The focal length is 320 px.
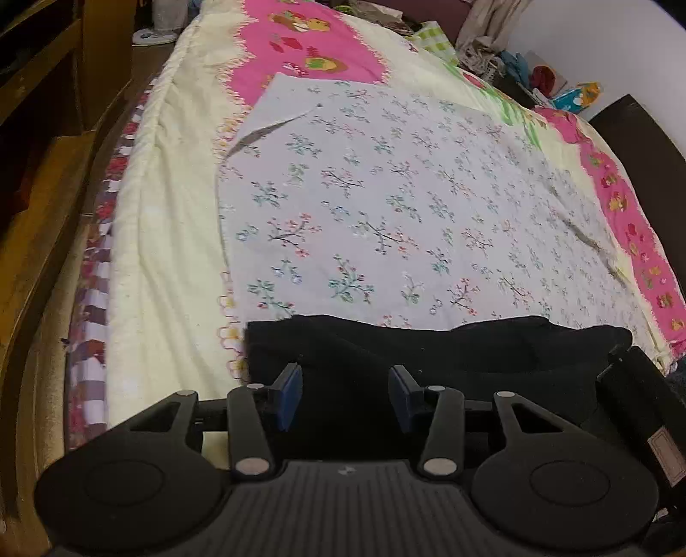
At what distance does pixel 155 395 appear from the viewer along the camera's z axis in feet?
0.484

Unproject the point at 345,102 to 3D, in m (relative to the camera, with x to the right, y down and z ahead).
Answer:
(0.002, -0.269, 0.390)

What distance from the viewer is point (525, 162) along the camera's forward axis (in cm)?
62.3

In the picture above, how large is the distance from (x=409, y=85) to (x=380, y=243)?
0.426 meters

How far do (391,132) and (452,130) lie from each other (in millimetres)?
167

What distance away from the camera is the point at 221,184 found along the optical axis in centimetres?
23.4

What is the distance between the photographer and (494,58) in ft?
4.925

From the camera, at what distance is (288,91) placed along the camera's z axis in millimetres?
347

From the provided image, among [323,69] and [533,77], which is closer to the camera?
[323,69]

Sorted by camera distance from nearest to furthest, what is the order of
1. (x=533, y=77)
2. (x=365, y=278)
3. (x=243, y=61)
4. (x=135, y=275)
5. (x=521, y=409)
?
(x=521, y=409), (x=135, y=275), (x=365, y=278), (x=243, y=61), (x=533, y=77)

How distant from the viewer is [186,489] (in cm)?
4.8

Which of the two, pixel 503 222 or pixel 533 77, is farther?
pixel 533 77

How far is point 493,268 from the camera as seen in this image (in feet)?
1.137

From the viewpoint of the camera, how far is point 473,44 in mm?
1526

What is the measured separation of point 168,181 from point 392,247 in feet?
0.664

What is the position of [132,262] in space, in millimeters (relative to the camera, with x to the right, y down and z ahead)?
(-139, -21, 175)

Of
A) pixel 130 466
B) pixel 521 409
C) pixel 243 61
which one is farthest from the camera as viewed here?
pixel 243 61

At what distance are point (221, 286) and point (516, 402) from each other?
180 mm

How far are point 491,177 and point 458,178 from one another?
108 mm

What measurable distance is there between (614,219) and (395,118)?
114.1 cm

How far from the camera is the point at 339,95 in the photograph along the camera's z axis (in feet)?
1.295

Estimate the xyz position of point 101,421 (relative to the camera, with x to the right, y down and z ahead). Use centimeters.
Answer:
(-14.5, 7.6, 13.8)
